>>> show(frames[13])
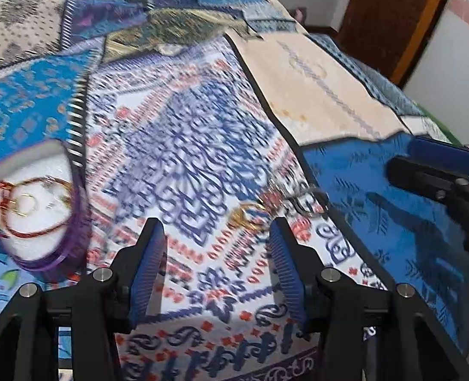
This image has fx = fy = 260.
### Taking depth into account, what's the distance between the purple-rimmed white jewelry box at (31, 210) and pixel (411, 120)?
~382 mm.

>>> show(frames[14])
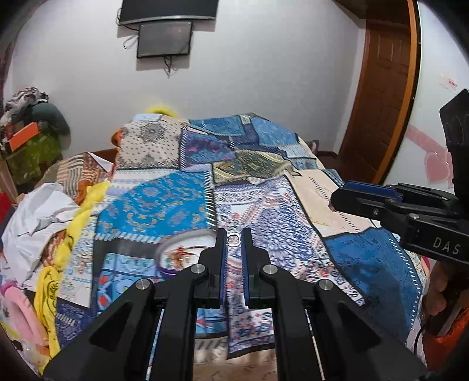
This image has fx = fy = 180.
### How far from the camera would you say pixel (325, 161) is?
~2048 mm.

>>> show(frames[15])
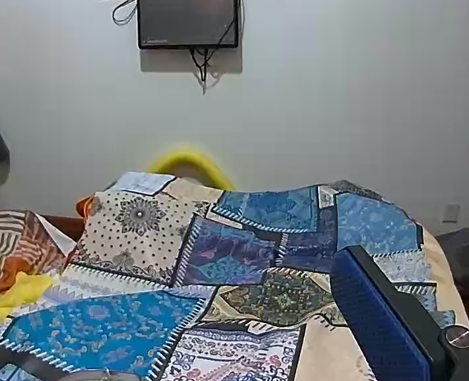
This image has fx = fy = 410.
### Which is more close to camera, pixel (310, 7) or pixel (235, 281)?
Pixel (235, 281).

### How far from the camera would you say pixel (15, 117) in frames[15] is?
~1674 mm.

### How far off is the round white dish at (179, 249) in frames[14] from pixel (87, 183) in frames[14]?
~760 mm.

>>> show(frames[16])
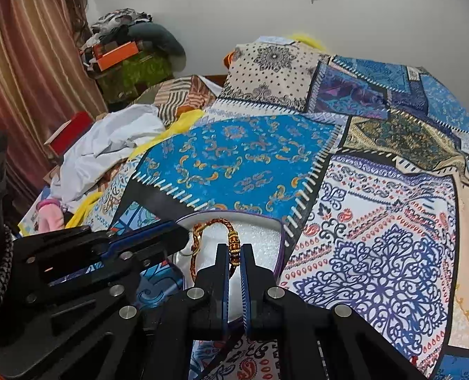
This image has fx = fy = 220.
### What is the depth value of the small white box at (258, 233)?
~170 mm.

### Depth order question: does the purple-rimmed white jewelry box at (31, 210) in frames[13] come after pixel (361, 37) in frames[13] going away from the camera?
No.

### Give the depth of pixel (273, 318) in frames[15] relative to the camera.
~589 mm.

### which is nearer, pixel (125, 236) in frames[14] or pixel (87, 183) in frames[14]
Pixel (125, 236) in frames[14].

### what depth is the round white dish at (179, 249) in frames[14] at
~236 mm.

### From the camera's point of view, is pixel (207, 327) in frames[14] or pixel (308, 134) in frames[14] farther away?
Pixel (308, 134) in frames[14].

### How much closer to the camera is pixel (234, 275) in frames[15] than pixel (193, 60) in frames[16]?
598 mm.

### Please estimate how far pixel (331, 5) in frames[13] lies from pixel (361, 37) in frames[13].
~386 mm.

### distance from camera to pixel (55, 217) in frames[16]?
~454 mm.

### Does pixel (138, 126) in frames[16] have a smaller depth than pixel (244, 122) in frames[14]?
Yes.

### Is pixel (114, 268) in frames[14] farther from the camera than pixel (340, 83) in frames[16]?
No.

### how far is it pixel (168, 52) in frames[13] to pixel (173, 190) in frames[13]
~213 mm.

